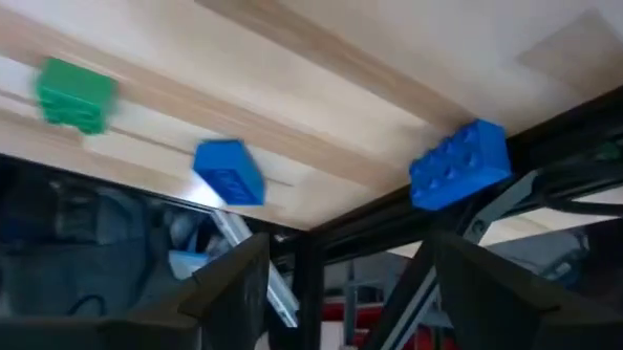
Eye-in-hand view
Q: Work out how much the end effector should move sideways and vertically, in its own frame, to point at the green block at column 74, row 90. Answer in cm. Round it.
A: left by 14 cm / up by 4 cm
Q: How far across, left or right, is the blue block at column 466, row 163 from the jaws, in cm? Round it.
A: right by 8 cm
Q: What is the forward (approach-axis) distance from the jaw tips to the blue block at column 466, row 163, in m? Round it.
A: 0.10 m
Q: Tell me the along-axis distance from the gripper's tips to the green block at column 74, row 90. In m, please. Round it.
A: 0.09 m
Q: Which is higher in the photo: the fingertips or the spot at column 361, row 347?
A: the fingertips
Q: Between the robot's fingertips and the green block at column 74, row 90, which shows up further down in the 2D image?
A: the robot's fingertips
